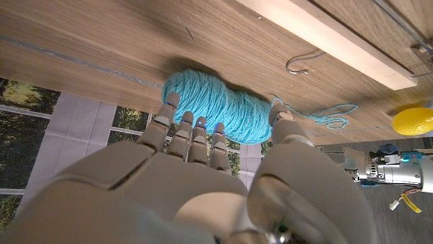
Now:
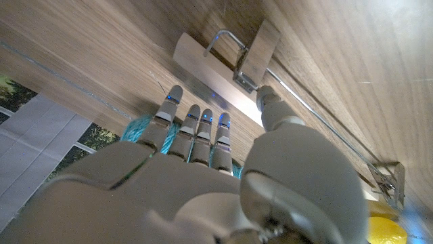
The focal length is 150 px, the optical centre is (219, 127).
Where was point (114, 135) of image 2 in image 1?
[140, 112]
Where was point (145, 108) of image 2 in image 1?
[171, 67]
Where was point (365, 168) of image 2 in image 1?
[407, 53]
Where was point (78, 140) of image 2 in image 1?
[112, 125]
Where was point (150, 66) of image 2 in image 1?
[177, 9]
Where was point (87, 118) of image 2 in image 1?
[111, 102]
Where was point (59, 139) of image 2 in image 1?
[97, 128]
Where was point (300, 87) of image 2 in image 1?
out of view
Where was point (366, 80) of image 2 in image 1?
out of view
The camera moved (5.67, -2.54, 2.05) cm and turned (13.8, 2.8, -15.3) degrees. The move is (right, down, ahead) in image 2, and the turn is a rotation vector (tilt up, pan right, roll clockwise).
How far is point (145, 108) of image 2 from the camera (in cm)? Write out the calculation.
Match in image 1: (171, 67)
Lens distortion: small, but non-square pixels can throw off triangulation
Depth ≈ 29.2 cm
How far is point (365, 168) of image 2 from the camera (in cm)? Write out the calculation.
Match in image 1: (407, 53)
Lens distortion: small, but non-square pixels can throw off triangulation
Depth ≈ 22.1 cm
